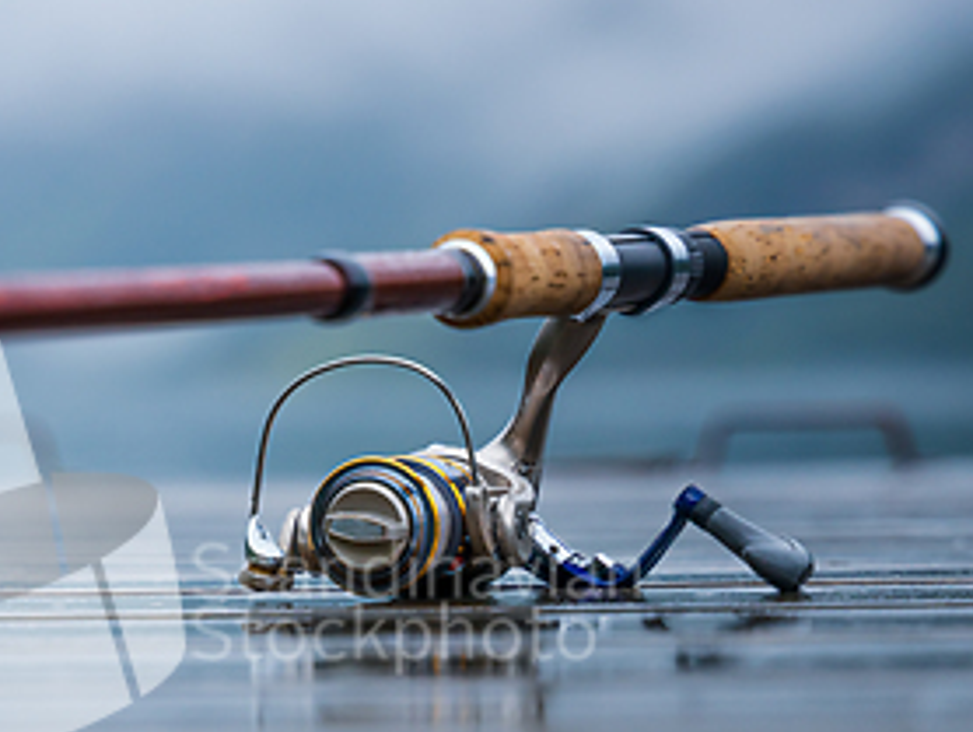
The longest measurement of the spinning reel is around fourteen centimetres.
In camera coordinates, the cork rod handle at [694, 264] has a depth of sixty centimetres.
